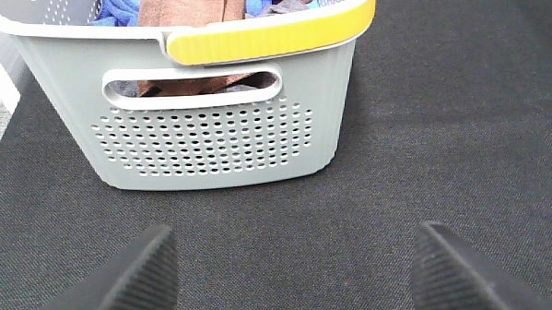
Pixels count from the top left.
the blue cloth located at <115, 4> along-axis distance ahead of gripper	39.9 centimeters.
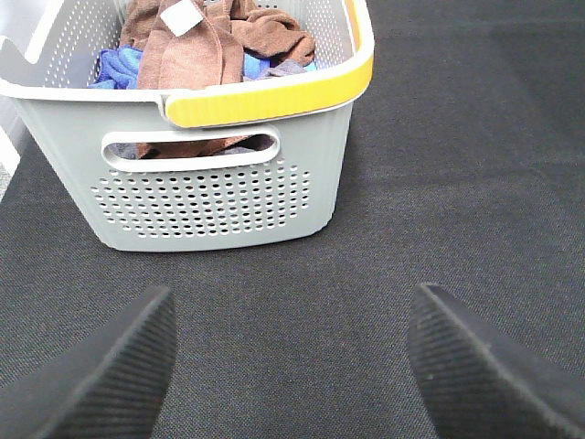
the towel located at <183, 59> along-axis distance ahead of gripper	37.3 centimeters.
